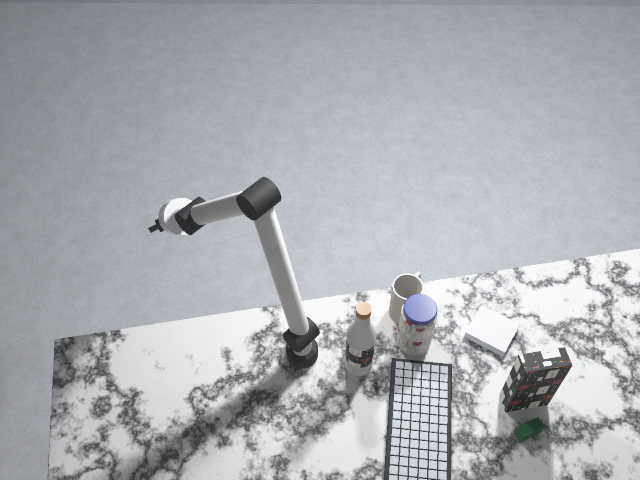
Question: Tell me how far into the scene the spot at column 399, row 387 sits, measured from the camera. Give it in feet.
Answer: 4.9 ft

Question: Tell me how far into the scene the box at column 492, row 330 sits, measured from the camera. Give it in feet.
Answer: 5.1 ft

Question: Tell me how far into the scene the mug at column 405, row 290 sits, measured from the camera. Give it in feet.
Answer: 5.2 ft

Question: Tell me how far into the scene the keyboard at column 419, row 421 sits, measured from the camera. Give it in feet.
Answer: 4.7 ft

